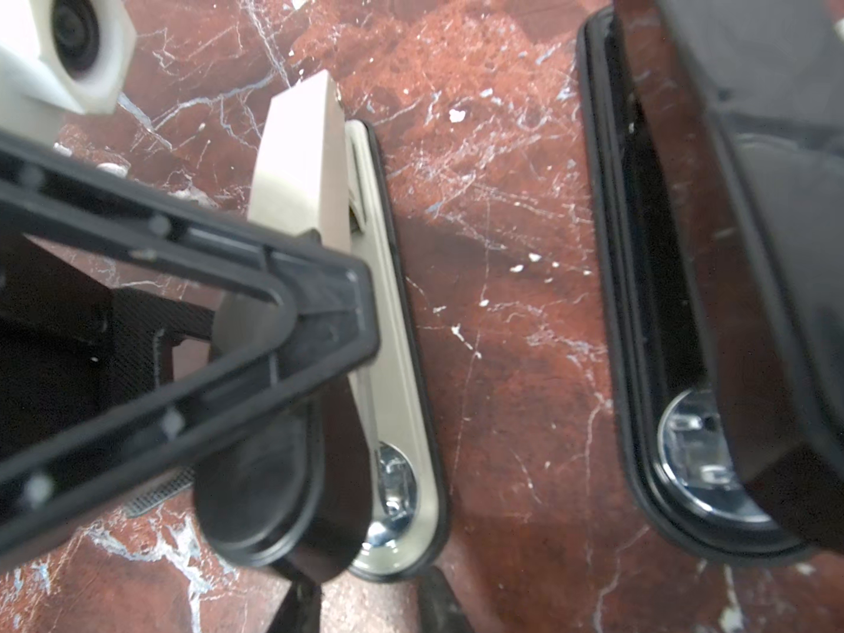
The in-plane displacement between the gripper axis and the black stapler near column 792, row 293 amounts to 5.8 cm to the right and 7.1 cm up.
